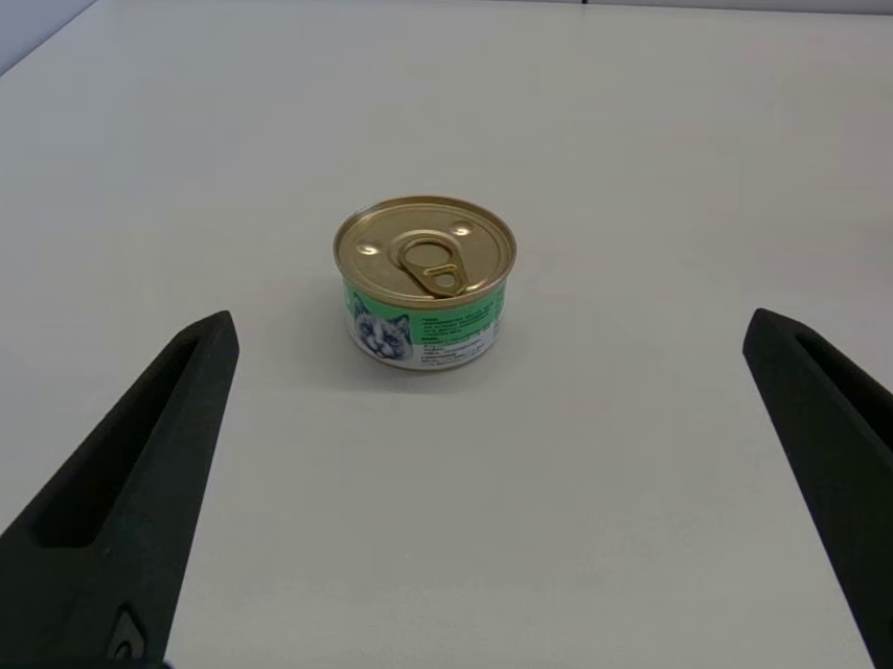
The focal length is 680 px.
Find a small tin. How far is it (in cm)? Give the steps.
Position in the image: (422, 247)
Endpoints: (344, 283), (504, 283)
Size in the image = 504 - 344 = 160 px
True size ~ 5.4 cm
Distance = focal length * true size / size in the image = 680 * 5.4 / 160 = 23.0 cm
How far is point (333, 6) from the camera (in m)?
0.551
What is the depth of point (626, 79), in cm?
45.4
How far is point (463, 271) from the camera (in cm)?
23.7
